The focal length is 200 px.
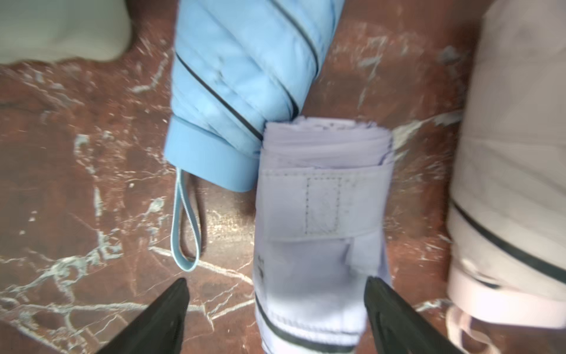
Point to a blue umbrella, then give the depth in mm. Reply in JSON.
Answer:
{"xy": [245, 76], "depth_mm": 86}

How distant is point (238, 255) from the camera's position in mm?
144

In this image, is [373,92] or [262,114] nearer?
[262,114]

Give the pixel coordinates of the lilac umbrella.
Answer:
(322,214)

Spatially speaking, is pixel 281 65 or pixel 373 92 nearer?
pixel 281 65

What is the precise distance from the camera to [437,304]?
140mm

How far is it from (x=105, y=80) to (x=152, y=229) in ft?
0.315

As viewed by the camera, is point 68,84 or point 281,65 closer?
point 281,65

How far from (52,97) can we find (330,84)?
0.179 meters

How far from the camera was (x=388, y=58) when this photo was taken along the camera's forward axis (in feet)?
0.365

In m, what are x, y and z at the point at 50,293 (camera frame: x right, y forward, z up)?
(-0.188, 0.164, -0.092)

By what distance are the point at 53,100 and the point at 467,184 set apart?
25.4cm

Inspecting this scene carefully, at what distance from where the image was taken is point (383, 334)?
0.083m

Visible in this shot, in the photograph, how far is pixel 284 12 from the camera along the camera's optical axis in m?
0.077

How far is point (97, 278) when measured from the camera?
158 mm

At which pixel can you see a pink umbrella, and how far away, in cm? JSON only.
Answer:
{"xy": [506, 153], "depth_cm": 8.8}

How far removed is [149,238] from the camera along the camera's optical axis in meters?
0.146

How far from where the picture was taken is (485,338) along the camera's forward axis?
0.440 feet

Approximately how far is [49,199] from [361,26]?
23.7 centimetres

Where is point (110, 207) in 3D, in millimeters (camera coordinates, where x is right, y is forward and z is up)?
(-122, 144, -23)
